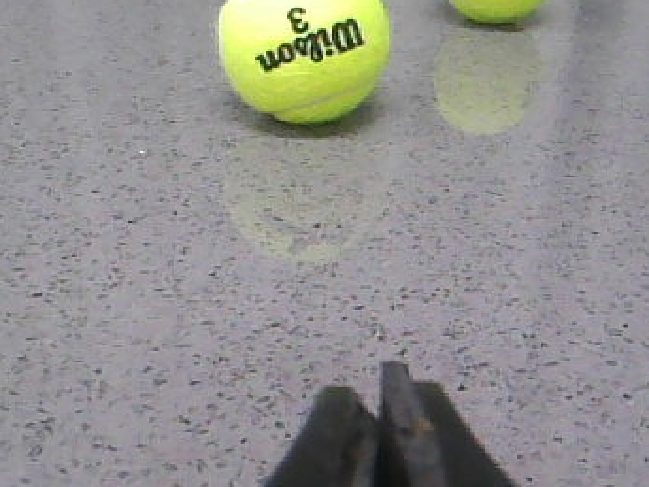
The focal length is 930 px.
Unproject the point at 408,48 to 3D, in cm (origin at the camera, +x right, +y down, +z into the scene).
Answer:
(4.3, -9.9, 47.1)

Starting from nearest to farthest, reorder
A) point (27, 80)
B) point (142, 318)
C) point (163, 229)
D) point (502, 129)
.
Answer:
point (142, 318) → point (163, 229) → point (502, 129) → point (27, 80)

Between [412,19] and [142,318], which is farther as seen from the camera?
[412,19]

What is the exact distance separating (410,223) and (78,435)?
0.134m

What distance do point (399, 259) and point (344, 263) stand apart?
1.7cm

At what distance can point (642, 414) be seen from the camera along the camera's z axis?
22.0 cm

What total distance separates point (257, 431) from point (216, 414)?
1.2 centimetres

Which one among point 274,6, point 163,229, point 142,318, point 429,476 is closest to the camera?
point 429,476

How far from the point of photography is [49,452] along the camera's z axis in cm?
20.7

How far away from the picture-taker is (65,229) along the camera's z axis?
0.976ft

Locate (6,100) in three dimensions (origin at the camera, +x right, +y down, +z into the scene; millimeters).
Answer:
(-132, -59, 396)

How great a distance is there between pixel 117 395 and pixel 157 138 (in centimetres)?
16.0

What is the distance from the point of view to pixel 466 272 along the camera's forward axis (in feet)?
0.912

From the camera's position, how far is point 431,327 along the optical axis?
0.251m

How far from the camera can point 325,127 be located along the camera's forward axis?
0.378 meters

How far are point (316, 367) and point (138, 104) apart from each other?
0.200 meters

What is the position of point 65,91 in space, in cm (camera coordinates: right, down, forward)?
(-11.1, -6.5, 40.9)

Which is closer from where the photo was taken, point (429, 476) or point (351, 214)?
point (429, 476)

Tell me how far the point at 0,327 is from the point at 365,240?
0.359ft

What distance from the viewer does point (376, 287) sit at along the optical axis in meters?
0.270

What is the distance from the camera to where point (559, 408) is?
0.222 meters

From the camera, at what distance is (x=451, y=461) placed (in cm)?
9.0

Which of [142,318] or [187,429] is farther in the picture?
[142,318]
